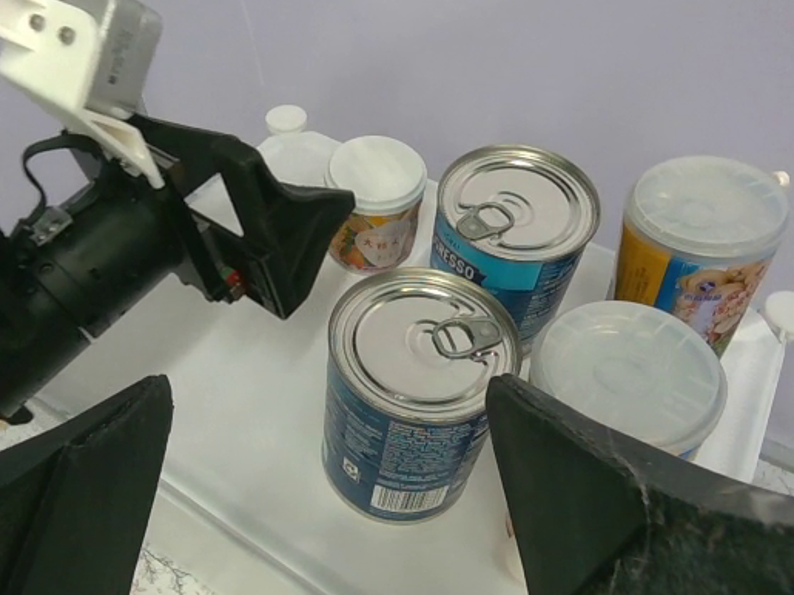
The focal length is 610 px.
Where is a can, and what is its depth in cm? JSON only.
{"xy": [421, 339], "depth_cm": 27.3}
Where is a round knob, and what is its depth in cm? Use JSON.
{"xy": [791, 312], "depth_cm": 37.9}
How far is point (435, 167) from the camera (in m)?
0.647
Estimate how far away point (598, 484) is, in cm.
8.6
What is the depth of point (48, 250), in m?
0.249
